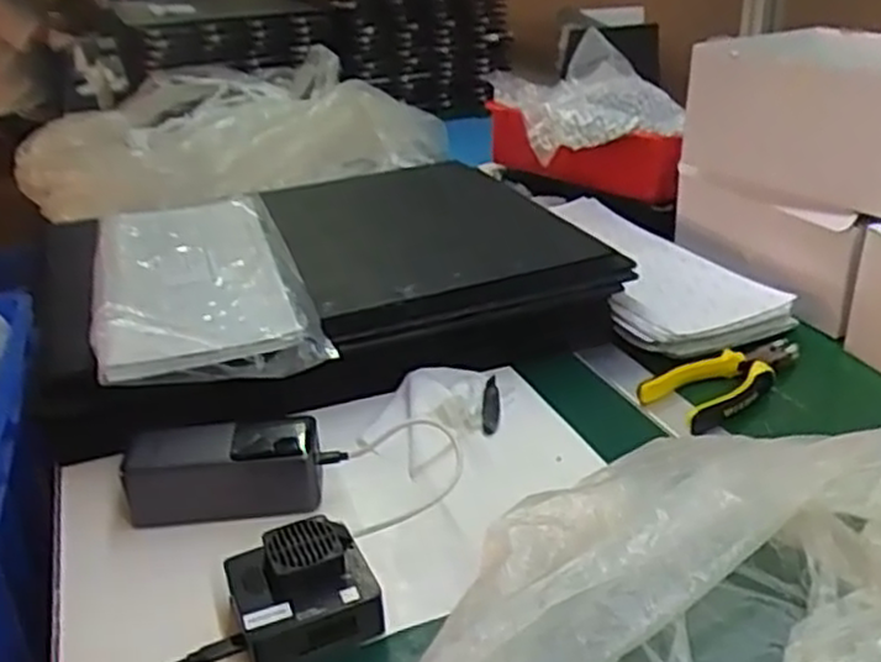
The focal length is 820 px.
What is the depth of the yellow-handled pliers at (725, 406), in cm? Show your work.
Opposite edges: (641, 405), (789, 340)
Actual size parallel to the image plane ≈ 13.5 cm
Apparent size = √((789 - 641)² + (405 - 340)²) = 162 px
Depth = focal length · actual size / apparent size = 820 · 13.5 / 162 = 68.3 cm
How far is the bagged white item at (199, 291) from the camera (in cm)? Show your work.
Opposite edges: (92, 350), (337, 350)
Actual size parallel to the image plane ≈ 21.4 cm
Apparent size = 337 - 92 = 245 px
Depth = focal length · actual size / apparent size = 820 · 21.4 / 245 = 71.6 cm
